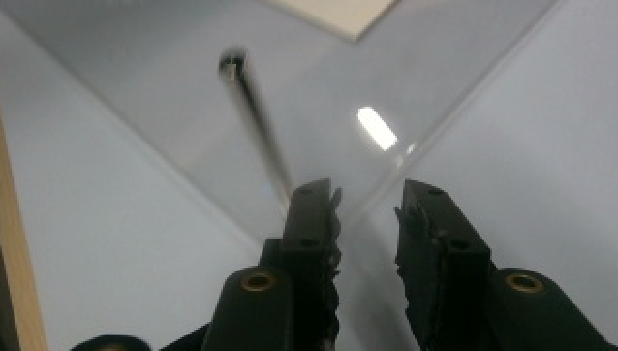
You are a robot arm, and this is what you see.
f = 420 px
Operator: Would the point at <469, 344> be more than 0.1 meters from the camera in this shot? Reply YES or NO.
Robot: NO
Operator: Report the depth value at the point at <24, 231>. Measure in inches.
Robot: 6.2 inches
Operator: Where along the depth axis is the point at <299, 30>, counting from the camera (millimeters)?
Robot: 193 millimeters
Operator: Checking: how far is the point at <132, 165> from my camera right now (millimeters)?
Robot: 166 millimeters
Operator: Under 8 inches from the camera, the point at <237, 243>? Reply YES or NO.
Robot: YES
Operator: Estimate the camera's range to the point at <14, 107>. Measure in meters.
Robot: 0.193 meters
